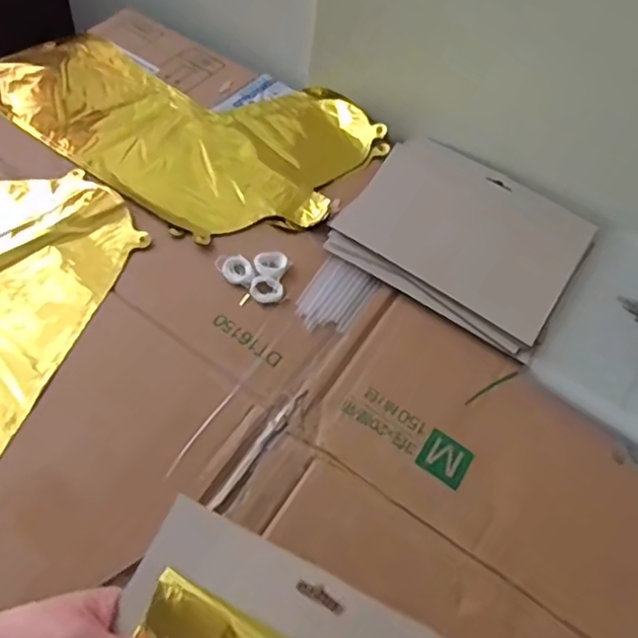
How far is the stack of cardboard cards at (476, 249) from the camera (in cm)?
57.2
